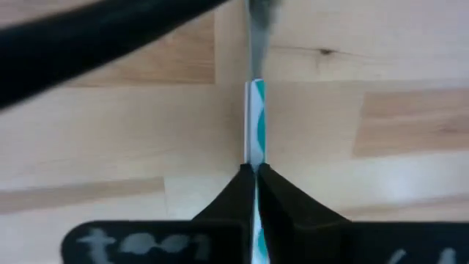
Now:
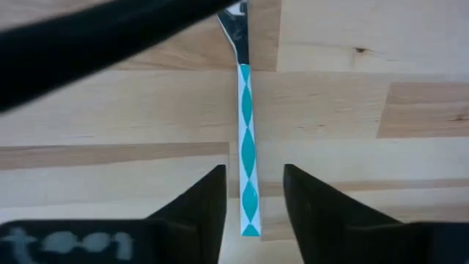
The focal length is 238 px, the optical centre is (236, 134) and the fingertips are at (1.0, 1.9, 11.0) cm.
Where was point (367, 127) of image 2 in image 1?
[340, 147]
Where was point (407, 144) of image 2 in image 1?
[387, 163]
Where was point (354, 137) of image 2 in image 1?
[323, 160]
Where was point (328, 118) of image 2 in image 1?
[290, 140]
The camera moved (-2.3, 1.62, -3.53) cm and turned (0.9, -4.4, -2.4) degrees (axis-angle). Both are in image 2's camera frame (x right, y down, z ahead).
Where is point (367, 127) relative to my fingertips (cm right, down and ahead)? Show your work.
In image 1: (340, 147)
Lens distortion: small
Corrected for the turn = (340, 147) rotated by (-0.9, 4.4, 2.4) degrees = (362, 156)
Parallax in y = 156 − 127 = 29 px
Pixels from centre = 156 − 134 = 22 px
Depth = (focal length × move down − pixels from centre × move ahead) / parallax = (238 × 1.62 − 22 × (-3.53)) / 29 = (385.56 − (-77.66)) / 29 = 463.22 / 29 = 16.0 cm
Right of the camera = (x − centre x) × depth / focal length = (367 − 236) × 16.0 / 238 = 8.8 cm
Down from the camera = (y − centre y) × depth / focal length = (127 − 134) × 16.0 / 238 = -0.5 cm
Offset = (right, down, depth) − fingertips = (8.8, -0.5, 16.0) − (1.0, 1.9, 11.0) = (7.8, -2.4, 5.0) cm
Would closing now pinch that exact spot? no
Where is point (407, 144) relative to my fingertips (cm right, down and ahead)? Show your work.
In image 1: (387, 163)
Lens distortion: small
Corrected for the turn = (387, 163) rotated by (-0.9, 4.4, 2.4) degrees = (413, 176)
Parallax in y = 176 − 144 = 32 px
Pixels from centre = 176 − 134 = 42 px
Depth = (focal length × move down − pixels from centre × move ahead) / parallax = (238 × 1.62 − 42 × (-3.53)) / 32 = (385.56 − (-148.26)) / 32 = 533.82 / 32 = 16.7 cm
Right of the camera ≈ 12.2 cm
Down from the camera ≈ 0.7 cm
Offset = (right, down, depth) − fingertips = (12.2, 0.7, 16.7) − (1.0, 1.9, 11.0) = (11.2, -1.2, 5.7) cm
Would closing now pinch that exact spot? no
